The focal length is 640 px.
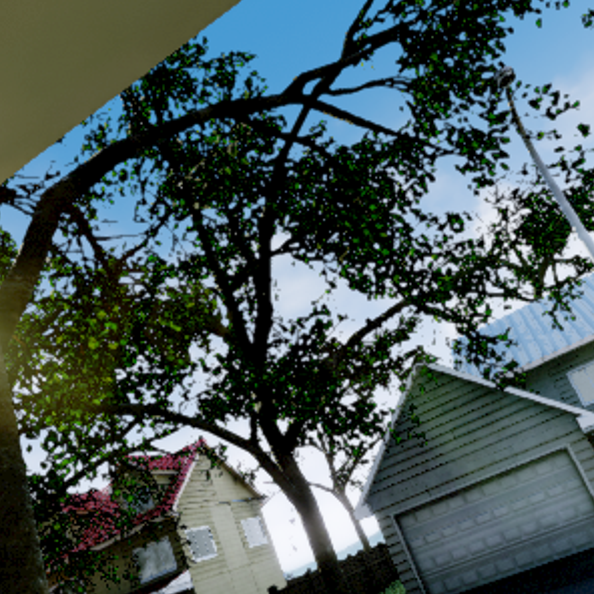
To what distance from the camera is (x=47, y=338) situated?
16.6 m

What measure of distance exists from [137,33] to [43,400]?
12.1 meters

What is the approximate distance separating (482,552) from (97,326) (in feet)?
38.8

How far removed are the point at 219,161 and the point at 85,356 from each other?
29.3 feet

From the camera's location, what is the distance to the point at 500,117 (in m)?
15.0

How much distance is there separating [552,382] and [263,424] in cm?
1285

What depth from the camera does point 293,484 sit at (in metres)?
16.6

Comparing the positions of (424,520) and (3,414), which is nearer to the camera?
(3,414)

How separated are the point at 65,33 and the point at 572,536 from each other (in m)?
18.1

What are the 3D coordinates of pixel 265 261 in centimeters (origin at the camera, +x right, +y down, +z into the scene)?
(-93, -92, 1806)

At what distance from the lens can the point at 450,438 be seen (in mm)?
17871

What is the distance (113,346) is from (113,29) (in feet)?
40.3

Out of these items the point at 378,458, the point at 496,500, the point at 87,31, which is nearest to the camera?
the point at 87,31

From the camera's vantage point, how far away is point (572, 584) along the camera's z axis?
14.5 metres

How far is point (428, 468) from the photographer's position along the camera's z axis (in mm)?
17917

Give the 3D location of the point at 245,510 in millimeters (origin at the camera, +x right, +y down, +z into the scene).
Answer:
(-2696, 10977, 32031)

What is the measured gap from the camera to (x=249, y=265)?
57.8 ft

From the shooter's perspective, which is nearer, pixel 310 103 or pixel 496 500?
pixel 310 103

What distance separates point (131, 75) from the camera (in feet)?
3.79

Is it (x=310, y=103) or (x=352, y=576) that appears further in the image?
(x=352, y=576)

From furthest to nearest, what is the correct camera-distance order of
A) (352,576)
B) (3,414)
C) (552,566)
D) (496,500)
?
(352,576) > (496,500) > (552,566) > (3,414)

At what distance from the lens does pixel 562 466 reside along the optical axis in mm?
16713

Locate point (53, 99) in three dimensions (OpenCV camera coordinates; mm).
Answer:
(-432, -344, 1132)
